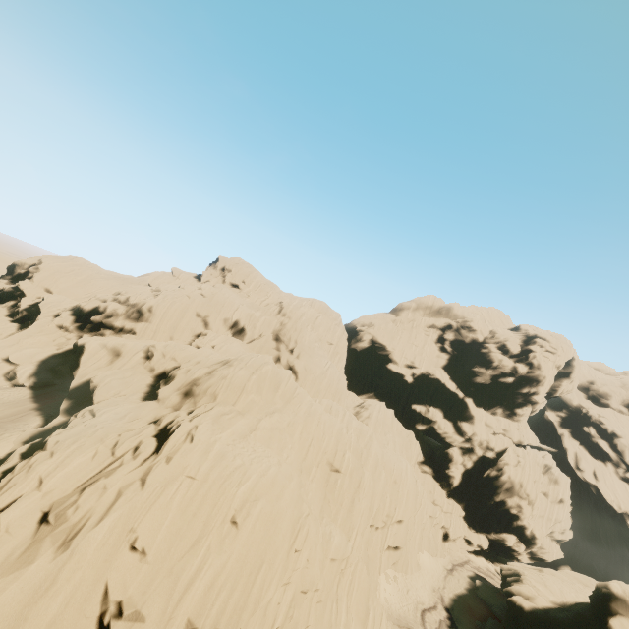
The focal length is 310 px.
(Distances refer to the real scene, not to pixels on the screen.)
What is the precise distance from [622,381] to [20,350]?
360 feet

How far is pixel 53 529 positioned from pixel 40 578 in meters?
1.99

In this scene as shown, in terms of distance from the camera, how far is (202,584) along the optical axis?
1279 cm

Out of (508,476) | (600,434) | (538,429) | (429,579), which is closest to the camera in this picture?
(429,579)

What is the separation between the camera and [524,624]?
89.5 feet

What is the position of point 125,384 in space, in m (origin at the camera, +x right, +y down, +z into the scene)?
(-15.38, 5.71, 25.56)

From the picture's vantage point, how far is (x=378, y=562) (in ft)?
102

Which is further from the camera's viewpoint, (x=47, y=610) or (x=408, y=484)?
(x=408, y=484)

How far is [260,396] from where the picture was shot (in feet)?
84.4

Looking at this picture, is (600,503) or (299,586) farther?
(600,503)

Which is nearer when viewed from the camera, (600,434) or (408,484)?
(408,484)

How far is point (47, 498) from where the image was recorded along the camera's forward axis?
1430cm

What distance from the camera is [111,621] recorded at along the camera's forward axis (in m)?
11.7

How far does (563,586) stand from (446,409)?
2604 centimetres

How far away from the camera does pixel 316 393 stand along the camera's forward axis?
136 ft

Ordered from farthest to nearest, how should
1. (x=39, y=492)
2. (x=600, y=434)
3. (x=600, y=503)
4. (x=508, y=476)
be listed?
(x=600, y=434) → (x=600, y=503) → (x=508, y=476) → (x=39, y=492)

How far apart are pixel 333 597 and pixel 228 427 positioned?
49.2 feet

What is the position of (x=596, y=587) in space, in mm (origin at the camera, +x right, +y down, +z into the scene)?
(22942, 22222, 25625)

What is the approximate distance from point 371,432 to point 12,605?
3064 centimetres

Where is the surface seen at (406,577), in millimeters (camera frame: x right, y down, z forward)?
(9816, 28082, 33594)

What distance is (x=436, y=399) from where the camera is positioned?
5669 cm

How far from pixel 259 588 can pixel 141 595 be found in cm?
474

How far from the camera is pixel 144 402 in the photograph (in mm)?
22641
